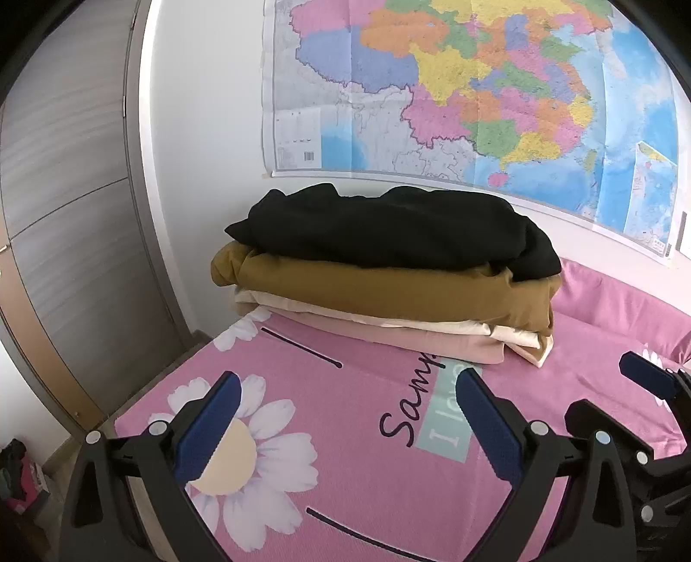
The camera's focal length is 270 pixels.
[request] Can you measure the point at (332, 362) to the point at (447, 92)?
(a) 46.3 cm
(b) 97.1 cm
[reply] (a)
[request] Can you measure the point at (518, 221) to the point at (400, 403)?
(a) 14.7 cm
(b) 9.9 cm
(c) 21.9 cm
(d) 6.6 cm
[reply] (c)
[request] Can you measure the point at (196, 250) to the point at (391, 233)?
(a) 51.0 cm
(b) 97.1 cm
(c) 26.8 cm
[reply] (b)
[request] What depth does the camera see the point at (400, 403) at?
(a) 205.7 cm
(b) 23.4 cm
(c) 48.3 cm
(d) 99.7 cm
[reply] (b)
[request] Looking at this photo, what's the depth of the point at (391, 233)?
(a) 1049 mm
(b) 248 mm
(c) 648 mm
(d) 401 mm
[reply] (b)
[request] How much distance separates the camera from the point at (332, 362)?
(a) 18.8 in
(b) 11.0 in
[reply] (b)
